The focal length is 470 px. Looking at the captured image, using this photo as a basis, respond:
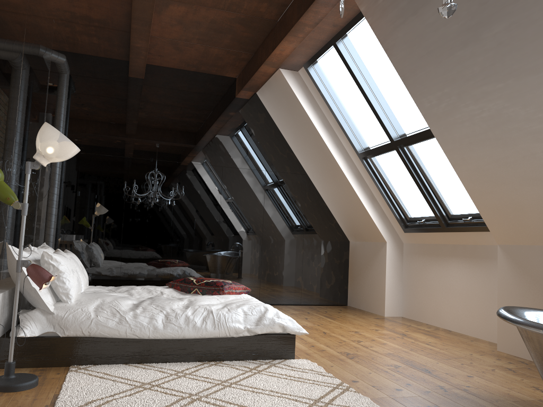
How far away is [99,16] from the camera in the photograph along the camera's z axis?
5.31 m

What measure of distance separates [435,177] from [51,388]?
13.8ft

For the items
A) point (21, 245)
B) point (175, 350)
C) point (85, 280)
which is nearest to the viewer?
point (21, 245)

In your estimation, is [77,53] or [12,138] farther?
[77,53]

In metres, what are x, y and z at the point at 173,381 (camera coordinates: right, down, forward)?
(-0.61, 1.12, 2.95)

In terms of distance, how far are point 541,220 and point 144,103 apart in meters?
5.11

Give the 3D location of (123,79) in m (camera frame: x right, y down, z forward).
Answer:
(-2.06, -1.73, 6.57)

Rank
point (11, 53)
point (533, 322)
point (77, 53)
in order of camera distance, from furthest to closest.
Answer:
point (77, 53), point (11, 53), point (533, 322)

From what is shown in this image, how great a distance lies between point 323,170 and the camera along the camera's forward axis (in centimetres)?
677

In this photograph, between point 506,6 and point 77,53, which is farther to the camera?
point 77,53

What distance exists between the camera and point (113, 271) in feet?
20.8

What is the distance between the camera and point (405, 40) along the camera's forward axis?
3.99 m

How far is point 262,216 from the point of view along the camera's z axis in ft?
23.1

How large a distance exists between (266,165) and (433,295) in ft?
9.84

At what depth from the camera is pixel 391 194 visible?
20.1 ft

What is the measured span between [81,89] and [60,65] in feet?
2.03

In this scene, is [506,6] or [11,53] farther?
[11,53]

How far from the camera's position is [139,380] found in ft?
9.63

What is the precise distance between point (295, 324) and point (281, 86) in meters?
3.70

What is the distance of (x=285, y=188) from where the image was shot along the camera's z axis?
7.19m

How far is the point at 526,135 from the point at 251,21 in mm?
3137

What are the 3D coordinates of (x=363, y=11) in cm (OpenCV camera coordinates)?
(82, -172, 422)

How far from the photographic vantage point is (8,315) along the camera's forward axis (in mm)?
3325
